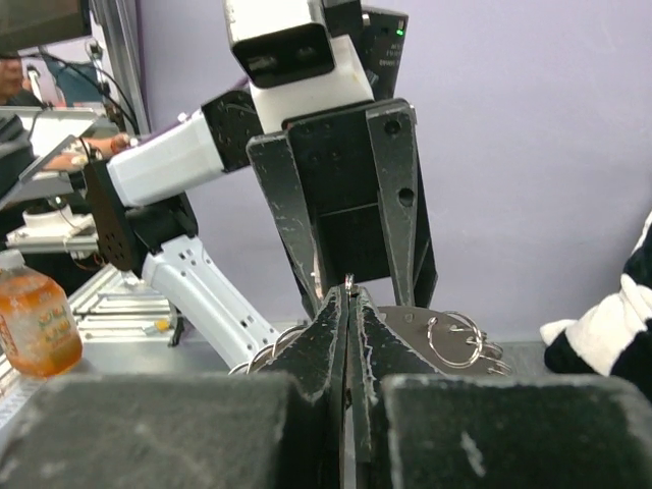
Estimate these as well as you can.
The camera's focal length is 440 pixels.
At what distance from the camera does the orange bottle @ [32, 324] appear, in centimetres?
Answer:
~66.7 cm
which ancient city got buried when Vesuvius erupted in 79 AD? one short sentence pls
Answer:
Pompeii was buried by the eruption.
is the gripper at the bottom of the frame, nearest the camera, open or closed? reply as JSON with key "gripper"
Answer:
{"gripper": "closed"}
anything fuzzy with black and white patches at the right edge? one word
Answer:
Yes
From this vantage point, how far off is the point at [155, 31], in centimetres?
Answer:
~64.4 cm
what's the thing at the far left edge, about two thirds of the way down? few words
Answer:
bottle of orange drink
